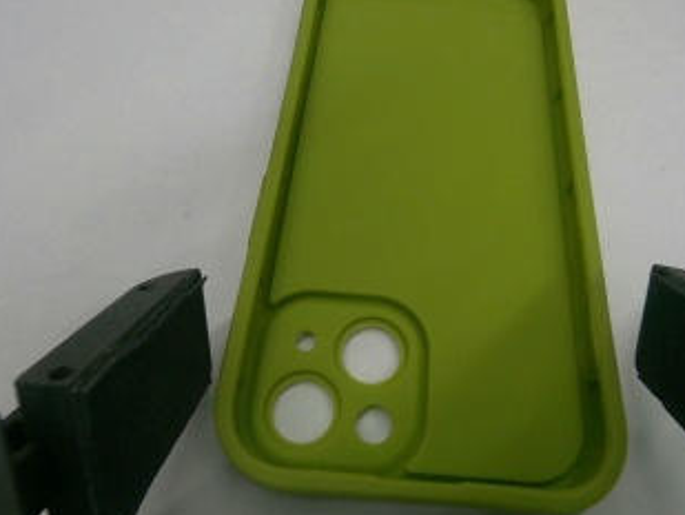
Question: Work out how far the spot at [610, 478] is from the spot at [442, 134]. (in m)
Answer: 0.090 m

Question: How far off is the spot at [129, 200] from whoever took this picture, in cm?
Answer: 12.5 cm

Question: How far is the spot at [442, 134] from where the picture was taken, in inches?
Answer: 5.1 in

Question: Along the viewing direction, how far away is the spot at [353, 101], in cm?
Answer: 13.5 cm

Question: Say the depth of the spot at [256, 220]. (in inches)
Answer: 4.4 in

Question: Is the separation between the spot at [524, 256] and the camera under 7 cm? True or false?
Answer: false

